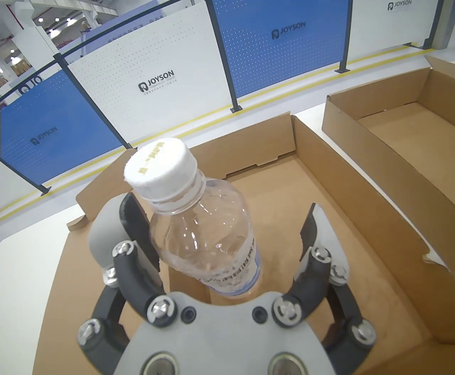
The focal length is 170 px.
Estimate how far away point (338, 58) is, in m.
1.947
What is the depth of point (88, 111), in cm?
181.5
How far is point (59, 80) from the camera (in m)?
1.539
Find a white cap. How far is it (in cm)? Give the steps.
Pixel: (163, 168)
Edge pixels: (134, 189), (189, 151)
Size in the image = √((189 − 134)² + (189 − 151)²) = 67 px
Physical size ≈ 2.9 cm
Distance = focal length × physical size ÷ size in the image = 170 × 2.9 ÷ 67 = 7.4 cm
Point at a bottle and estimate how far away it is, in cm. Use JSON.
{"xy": [201, 232], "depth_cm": 9.0}
